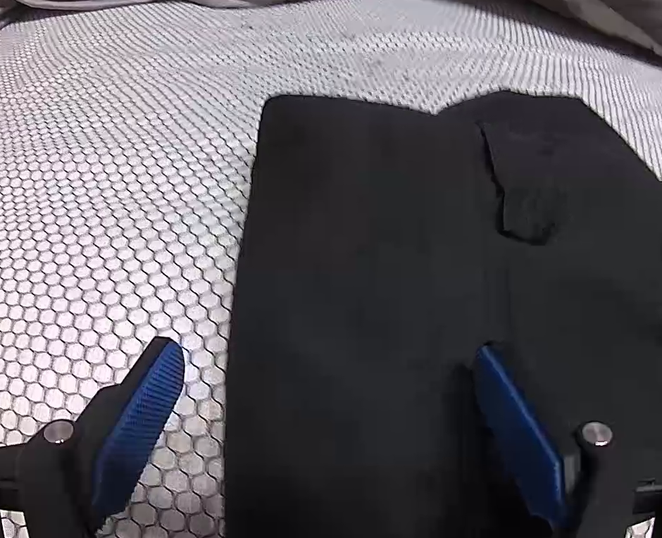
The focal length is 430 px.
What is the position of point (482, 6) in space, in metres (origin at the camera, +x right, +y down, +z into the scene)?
(0.249, -0.419, 0.583)

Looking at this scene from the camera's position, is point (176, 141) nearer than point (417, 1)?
Yes

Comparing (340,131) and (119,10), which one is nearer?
(340,131)

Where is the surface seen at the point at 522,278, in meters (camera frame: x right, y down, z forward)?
(0.089, 0.006, 0.189)

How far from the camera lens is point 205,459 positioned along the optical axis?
0.158 metres

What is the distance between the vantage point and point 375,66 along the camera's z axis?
40.1 cm

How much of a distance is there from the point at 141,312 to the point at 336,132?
5.58 inches

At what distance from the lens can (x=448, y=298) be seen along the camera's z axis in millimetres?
179

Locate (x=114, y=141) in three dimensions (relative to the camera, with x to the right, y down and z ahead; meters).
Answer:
(-0.166, -0.095, 0.294)

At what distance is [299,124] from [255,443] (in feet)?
0.573

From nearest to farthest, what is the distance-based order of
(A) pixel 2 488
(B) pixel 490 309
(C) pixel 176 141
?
(A) pixel 2 488, (B) pixel 490 309, (C) pixel 176 141

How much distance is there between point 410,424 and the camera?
0.143 metres

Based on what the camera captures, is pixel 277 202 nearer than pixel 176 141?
Yes

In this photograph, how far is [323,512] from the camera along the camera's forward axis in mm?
124

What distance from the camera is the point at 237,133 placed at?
0.307m

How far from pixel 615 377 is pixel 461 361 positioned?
7.6 cm

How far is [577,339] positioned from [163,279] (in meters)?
0.202

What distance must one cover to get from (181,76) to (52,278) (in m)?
0.252

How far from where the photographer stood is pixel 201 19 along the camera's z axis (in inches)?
18.73

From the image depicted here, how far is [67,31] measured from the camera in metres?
0.446

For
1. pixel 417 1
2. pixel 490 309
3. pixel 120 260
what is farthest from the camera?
pixel 417 1

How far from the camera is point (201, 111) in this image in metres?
0.327

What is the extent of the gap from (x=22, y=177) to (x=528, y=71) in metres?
0.517
